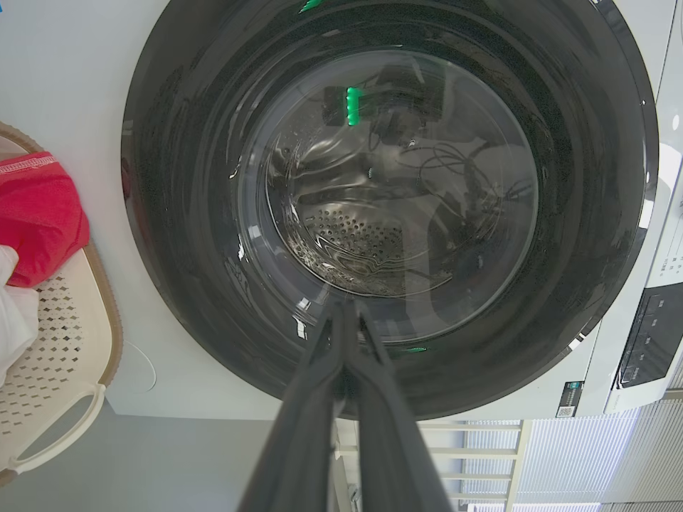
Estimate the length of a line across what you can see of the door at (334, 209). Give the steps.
Actual size: about 42.6 cm
Edge pixels: (133, 209), (639, 209)
Apparent size = 639 - 133 = 506 px
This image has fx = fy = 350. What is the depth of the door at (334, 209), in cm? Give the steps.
Distance = focal length * actual size / apparent size = 350 * 42.6 / 506 = 29.5 cm
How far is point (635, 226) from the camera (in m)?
0.27
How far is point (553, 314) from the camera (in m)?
0.32
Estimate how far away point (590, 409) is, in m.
0.43
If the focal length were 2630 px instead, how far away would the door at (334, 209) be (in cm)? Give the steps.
Distance = focal length * actual size / apparent size = 2630 * 42.6 / 506 = 221.4 cm
